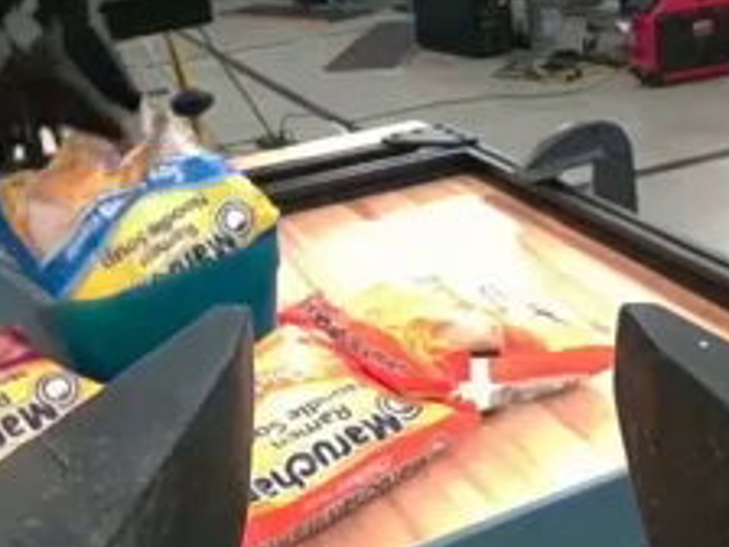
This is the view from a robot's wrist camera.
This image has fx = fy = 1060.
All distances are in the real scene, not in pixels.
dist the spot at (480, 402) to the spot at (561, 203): 28.5 centimeters
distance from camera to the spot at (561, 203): 72.2 centimeters
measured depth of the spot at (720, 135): 344.4 centimeters
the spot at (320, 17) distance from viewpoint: 550.0 centimeters
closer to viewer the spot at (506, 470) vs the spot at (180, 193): The spot at (506, 470)
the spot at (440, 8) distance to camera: 488.1 centimeters
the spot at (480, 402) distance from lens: 46.9 centimeters
